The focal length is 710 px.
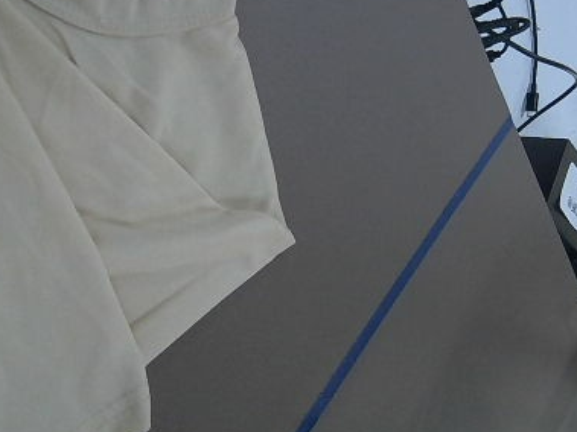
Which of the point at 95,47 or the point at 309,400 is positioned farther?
the point at 309,400

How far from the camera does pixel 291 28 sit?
1.179 ft

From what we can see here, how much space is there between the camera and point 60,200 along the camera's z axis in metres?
0.289

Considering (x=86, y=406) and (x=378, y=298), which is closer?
(x=86, y=406)

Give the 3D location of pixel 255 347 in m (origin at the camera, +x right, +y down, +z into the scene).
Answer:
(-0.017, 0.068, 0.372)

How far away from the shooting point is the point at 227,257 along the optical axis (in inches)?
13.63

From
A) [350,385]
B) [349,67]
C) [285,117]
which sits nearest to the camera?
[285,117]

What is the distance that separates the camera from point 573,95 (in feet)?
2.586

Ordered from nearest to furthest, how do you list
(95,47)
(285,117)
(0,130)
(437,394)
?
(0,130), (95,47), (285,117), (437,394)

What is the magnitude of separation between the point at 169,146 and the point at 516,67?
487mm

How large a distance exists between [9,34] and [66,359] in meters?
0.130

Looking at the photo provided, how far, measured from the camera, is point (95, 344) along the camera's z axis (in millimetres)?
302

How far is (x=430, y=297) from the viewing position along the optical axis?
473mm

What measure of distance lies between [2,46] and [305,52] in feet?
0.507

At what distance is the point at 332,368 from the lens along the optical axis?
41.6 centimetres

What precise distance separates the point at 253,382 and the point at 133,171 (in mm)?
133

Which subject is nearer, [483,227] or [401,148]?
[401,148]

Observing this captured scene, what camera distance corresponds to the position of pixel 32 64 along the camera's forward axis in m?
0.275

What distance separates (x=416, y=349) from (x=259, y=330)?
0.465 ft

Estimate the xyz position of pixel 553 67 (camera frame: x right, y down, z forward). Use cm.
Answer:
(29.0, -16.3, 75.0)

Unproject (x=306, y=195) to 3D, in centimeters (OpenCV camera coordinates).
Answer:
(1.0, -1.1, 38.3)

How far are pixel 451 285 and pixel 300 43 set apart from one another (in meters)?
0.215

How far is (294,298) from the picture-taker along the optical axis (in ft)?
1.270
